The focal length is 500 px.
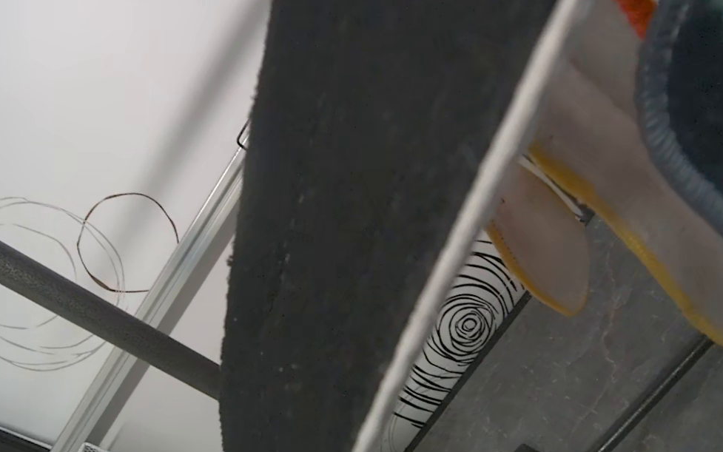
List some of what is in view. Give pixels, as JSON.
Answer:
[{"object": "black insole", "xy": [380, 163]}]

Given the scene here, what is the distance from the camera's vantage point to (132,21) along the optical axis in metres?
0.522

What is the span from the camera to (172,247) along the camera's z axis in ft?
1.966

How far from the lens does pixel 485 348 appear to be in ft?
2.290

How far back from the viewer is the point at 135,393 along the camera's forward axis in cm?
63.6

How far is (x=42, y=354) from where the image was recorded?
0.593 m

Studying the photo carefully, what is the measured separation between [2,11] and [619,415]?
0.710 m

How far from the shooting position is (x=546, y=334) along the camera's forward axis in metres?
0.605

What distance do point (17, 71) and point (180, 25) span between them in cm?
17.4

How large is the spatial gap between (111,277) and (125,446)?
23.8cm

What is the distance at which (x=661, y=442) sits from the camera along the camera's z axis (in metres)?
0.435

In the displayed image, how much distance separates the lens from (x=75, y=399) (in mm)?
619

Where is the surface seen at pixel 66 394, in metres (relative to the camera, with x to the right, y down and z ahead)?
(-0.388, 0.208, 0.615)

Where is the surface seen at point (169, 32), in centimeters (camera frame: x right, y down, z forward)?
(-20.7, -19.2, 53.4)
